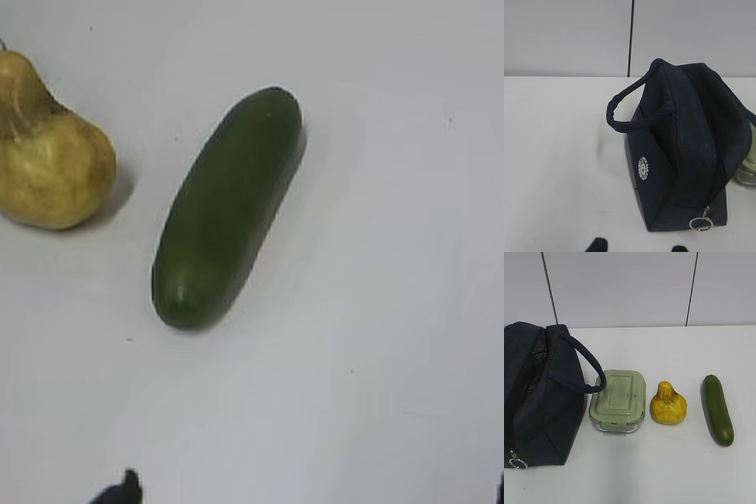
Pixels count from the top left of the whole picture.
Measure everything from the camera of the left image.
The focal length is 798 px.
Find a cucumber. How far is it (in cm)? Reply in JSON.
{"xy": [224, 206], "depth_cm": 41.8}
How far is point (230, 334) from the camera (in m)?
0.416
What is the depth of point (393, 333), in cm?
41.8
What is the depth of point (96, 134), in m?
0.436
